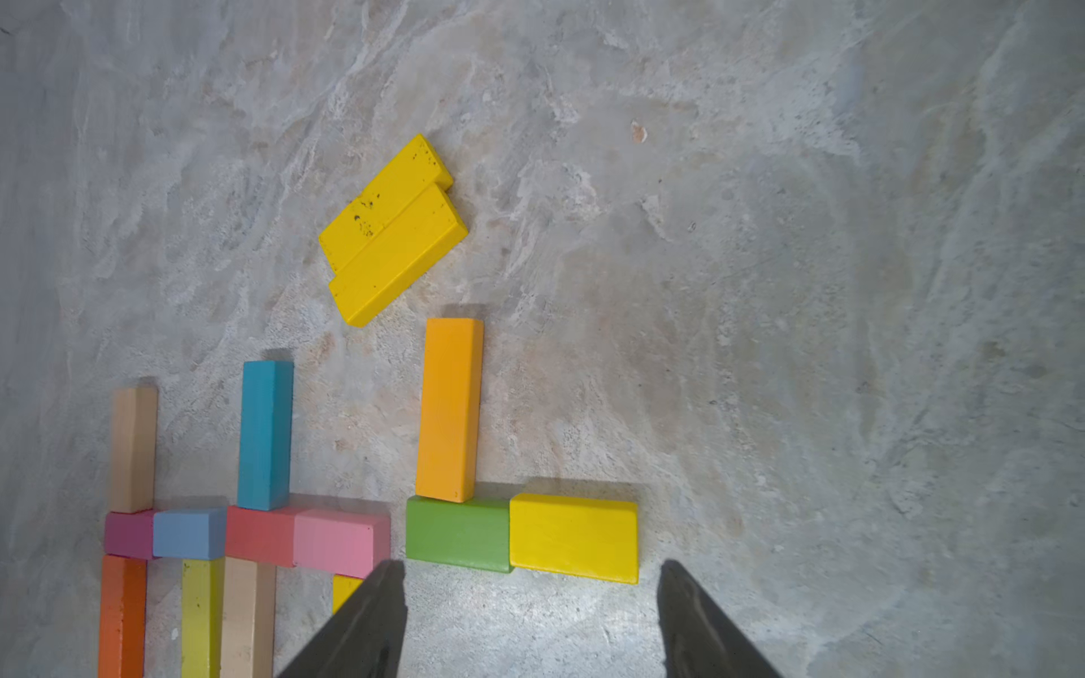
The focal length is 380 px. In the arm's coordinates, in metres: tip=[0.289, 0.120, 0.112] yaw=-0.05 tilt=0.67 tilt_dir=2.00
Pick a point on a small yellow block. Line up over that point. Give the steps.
Small yellow block: at (427, 229)
Going straight down, the gripper lands at: (593, 497)
Gap right in the picture ~ -0.091 m
Gap up in the picture ~ 0.133 m
Picture right, in the arm's axes = (cos(yaw), sin(yaw)) = (cos(-0.05), sin(-0.05)) = (0.999, -0.050)
Picture up, in the arm's axes = (-sin(yaw), cos(yaw)) = (0.050, 0.999)
Move = gap right * picture right + gap up * picture up = -0.091 * (0.999, -0.050) + 0.133 * (0.050, 0.999) = (-0.084, 0.137) m
New position = tip + move = (0.289, 0.120) + (-0.084, 0.137) = (0.205, 0.257) m
Length of the move = sqrt((-0.084)**2 + 0.137**2) = 0.161 m
Already lined up (within 0.02 m)? 0.161 >= 0.02, so no
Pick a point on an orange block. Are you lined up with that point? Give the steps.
Orange block: at (454, 335)
Going straight down, the gripper lands at: (593, 497)
Gap right in the picture ~ -0.073 m
Gap up in the picture ~ 0.074 m
Picture right, in the arm's axes = (cos(yaw), sin(yaw)) = (cos(-0.05), sin(-0.05)) = (0.999, -0.050)
Picture up, in the arm's axes = (-sin(yaw), cos(yaw)) = (0.050, 0.999)
Move = gap right * picture right + gap up * picture up = -0.073 * (0.999, -0.050) + 0.074 * (0.050, 0.999) = (-0.069, 0.078) m
New position = tip + move = (0.289, 0.120) + (-0.069, 0.078) = (0.220, 0.198) m
Length of the move = sqrt((-0.069)**2 + 0.078**2) = 0.104 m
Lined up (within 0.02 m)? 0.104 >= 0.02, so no
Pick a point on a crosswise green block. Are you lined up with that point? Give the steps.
Crosswise green block: at (454, 533)
Going straight down, the gripper lands at: (593, 497)
Gap right in the picture ~ -0.072 m
Gap up in the picture ~ -0.021 m
Picture right, in the arm's axes = (cos(yaw), sin(yaw)) = (cos(-0.05), sin(-0.05)) = (0.999, -0.050)
Picture up, in the arm's axes = (-sin(yaw), cos(yaw)) = (0.050, 0.999)
Move = gap right * picture right + gap up * picture up = -0.072 * (0.999, -0.050) + (-0.021) * (0.050, 0.999) = (-0.073, -0.017) m
New position = tip + move = (0.289, 0.120) + (-0.073, -0.017) = (0.216, 0.103) m
Length of the move = sqrt((-0.073)**2 + (-0.017)**2) = 0.075 m
Lined up (within 0.02 m)? 0.075 >= 0.02, so no
